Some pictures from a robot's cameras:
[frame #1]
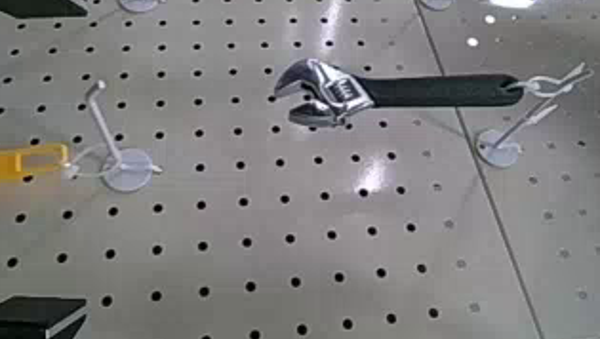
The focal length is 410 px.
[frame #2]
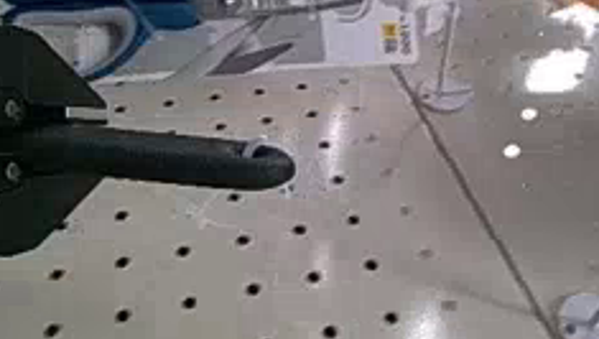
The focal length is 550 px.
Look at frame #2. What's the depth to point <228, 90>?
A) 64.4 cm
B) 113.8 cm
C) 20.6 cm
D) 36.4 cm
D
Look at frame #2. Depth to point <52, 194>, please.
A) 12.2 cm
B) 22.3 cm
A
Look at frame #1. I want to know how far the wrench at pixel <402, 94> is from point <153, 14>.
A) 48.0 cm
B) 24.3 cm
B
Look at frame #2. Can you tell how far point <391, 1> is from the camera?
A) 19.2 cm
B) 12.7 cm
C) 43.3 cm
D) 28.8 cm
D
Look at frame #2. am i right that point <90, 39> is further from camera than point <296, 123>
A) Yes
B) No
B
